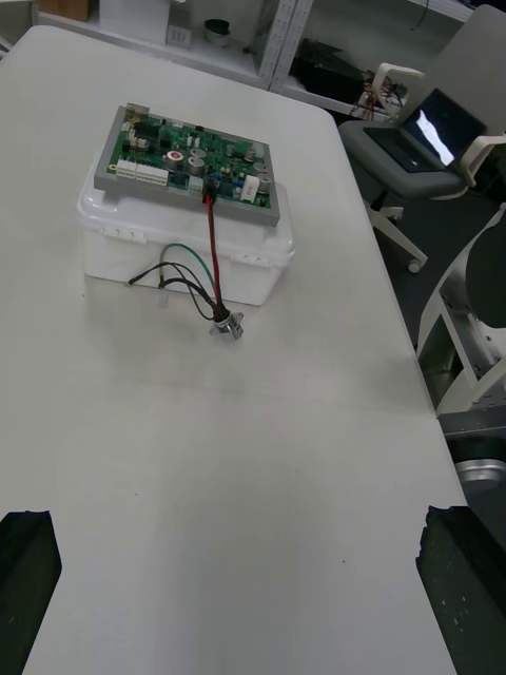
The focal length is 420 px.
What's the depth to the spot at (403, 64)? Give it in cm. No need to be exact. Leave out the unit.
289
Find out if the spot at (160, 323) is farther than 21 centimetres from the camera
Yes.
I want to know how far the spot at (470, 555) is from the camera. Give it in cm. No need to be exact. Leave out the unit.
9
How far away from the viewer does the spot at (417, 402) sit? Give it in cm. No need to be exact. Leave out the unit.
56
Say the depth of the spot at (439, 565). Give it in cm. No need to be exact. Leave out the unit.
10
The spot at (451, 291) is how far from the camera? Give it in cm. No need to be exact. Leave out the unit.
50
